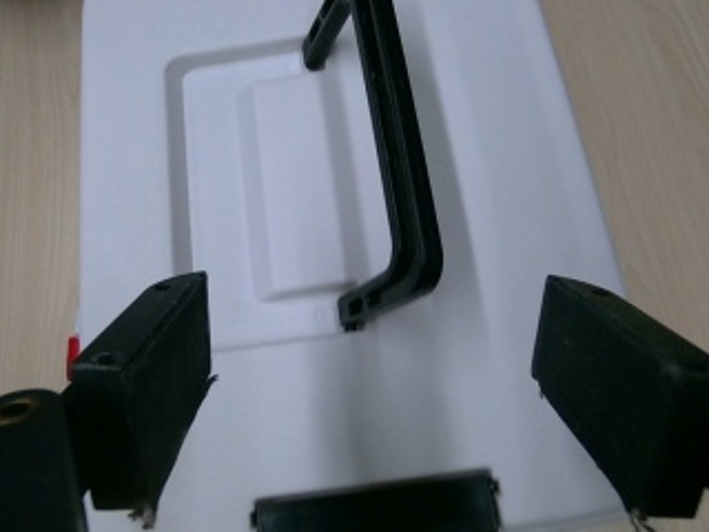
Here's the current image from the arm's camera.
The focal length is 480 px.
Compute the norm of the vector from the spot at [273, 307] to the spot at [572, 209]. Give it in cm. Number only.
10.2
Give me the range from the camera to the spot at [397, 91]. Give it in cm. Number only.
12.8
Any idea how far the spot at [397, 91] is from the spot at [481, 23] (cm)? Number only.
7.3
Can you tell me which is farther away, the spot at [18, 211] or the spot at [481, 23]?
spot at [18, 211]
